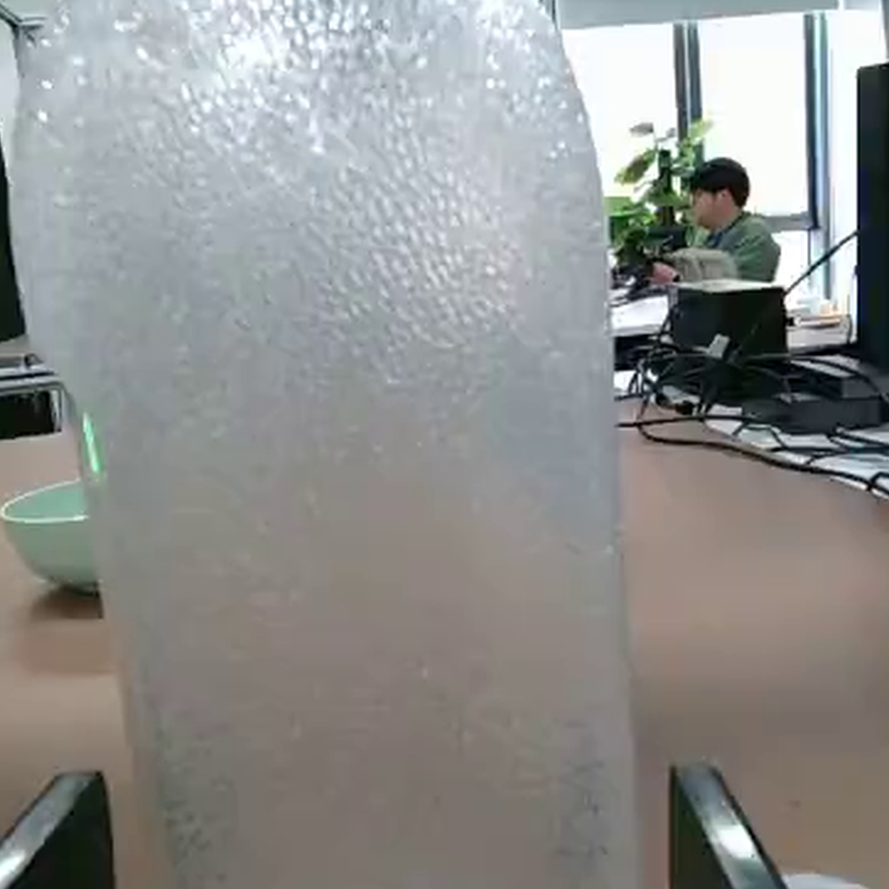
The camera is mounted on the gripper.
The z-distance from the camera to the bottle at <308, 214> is 11 centimeters.
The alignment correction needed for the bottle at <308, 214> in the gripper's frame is 1 centimeter to the left and 9 centimeters up.
